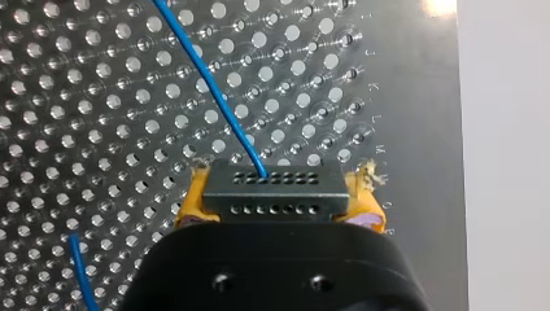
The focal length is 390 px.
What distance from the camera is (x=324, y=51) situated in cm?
23.2

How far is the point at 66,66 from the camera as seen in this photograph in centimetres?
24.8

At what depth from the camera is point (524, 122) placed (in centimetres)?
24.6

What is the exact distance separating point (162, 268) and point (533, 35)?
0.826 ft

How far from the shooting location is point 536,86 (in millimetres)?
239

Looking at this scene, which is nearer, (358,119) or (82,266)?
(358,119)

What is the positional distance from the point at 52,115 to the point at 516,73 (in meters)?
0.297

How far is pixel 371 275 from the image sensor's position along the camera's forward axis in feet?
0.249

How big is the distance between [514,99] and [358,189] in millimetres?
172

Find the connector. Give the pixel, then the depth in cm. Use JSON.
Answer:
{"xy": [273, 188], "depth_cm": 12.4}

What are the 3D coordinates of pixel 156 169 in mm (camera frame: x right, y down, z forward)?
(-81, 6, 267)

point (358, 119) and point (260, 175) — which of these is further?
point (358, 119)

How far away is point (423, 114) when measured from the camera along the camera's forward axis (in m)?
0.240

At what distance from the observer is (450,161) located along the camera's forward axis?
0.814 feet

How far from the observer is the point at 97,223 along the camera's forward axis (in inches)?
11.23

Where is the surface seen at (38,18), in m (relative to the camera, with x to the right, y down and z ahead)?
(-0.145, -0.087, 0.239)

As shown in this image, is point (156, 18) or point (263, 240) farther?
point (156, 18)
